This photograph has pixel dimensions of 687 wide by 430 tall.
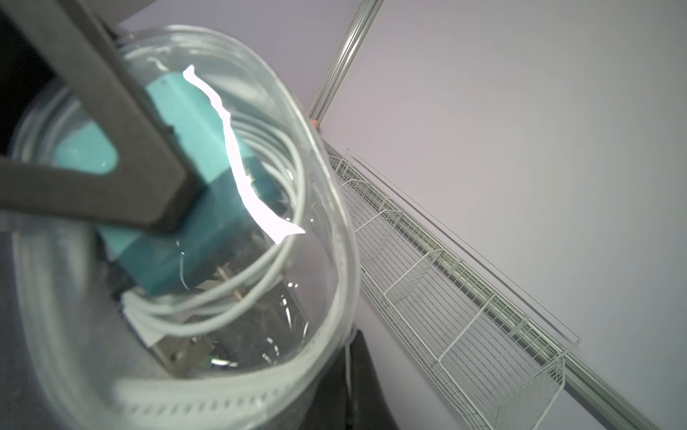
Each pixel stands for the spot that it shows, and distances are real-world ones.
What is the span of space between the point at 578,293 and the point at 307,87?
73.3 cm

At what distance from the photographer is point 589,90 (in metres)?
0.37

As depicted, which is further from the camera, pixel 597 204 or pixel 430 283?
pixel 430 283

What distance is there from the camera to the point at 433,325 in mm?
484

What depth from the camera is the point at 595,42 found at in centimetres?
37.5

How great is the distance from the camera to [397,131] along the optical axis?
582mm

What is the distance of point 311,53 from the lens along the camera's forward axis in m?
0.66

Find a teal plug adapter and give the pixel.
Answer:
(208, 178)

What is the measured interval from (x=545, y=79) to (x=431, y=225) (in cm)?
30.1

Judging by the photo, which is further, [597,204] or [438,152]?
[438,152]

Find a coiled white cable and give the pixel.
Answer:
(230,301)

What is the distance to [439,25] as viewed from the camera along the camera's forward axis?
0.55 meters

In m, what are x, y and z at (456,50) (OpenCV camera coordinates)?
(0.239, -0.318, 0.518)

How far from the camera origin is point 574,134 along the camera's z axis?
37.6 centimetres

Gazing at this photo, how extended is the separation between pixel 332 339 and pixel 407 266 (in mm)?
486

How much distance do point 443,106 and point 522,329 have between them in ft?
1.36

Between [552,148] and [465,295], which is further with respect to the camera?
[465,295]

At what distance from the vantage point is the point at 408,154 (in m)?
0.56

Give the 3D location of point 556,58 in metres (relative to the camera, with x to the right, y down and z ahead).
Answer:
(0.356, -0.236, 0.404)
